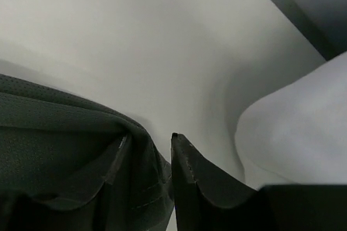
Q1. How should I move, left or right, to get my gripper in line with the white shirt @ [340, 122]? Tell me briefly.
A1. Relative to my fingers, the white shirt @ [340, 122] is on my right.

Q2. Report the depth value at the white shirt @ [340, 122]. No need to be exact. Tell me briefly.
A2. From the lens, the white shirt @ [340, 122] is about 14 cm away.

